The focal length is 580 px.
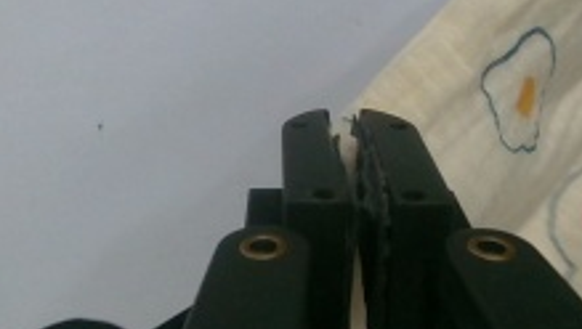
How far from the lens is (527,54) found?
0.15 meters

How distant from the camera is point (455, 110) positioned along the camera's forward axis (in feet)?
0.47

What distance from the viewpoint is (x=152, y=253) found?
0.529 feet

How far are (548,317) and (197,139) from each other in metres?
0.13

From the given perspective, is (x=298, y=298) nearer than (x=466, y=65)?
Yes

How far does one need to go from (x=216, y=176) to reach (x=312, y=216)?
0.304 feet

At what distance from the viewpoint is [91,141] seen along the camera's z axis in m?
0.18

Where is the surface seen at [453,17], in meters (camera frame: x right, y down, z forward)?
(0.042, -0.038, 0.149)

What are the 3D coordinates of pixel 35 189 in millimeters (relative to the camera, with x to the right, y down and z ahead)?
(-77, 8, 176)

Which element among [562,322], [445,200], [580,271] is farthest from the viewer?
[580,271]

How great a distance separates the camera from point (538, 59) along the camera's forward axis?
0.505ft

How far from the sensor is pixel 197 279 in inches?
6.14

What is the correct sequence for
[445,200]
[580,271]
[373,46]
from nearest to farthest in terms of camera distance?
[445,200], [580,271], [373,46]

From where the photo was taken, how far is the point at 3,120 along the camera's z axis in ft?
0.63

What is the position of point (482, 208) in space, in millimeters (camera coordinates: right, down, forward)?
(47, 11, 139)

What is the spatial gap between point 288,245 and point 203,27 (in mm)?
146

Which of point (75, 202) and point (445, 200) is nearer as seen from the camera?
point (445, 200)

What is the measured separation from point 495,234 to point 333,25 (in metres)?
0.14

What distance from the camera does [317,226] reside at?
84mm

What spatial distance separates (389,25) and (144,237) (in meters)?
0.11

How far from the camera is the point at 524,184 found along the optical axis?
0.15 m

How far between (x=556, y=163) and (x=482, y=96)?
0.092ft

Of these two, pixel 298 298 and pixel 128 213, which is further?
pixel 128 213
